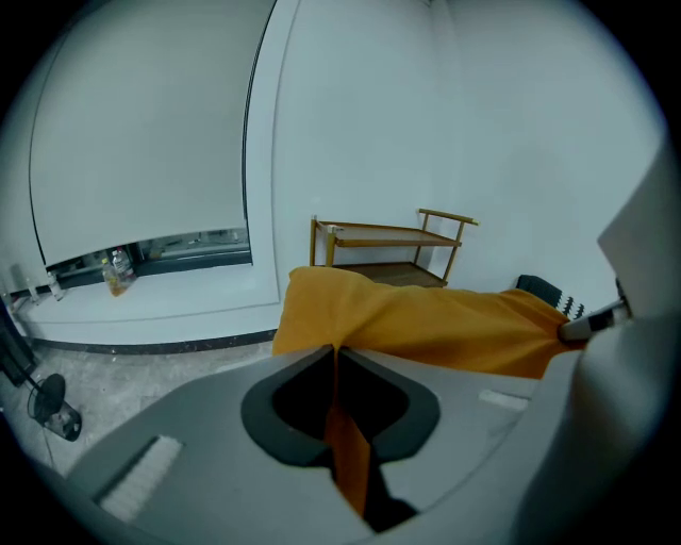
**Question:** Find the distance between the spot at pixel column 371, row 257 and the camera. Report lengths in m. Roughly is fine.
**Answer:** 0.87

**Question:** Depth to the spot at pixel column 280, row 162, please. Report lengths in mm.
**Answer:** 511

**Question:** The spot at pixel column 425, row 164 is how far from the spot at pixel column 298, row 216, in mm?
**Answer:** 775

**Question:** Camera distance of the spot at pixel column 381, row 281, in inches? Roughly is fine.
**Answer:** 29

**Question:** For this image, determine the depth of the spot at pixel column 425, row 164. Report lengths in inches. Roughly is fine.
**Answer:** 30

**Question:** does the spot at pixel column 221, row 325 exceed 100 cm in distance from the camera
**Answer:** no

